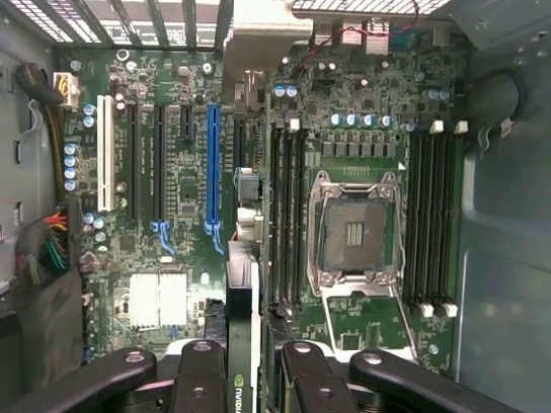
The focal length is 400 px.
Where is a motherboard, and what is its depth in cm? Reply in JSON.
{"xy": [356, 165], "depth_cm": 32.1}
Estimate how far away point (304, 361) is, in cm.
9.9
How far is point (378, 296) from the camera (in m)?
0.327
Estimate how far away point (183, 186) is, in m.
0.314
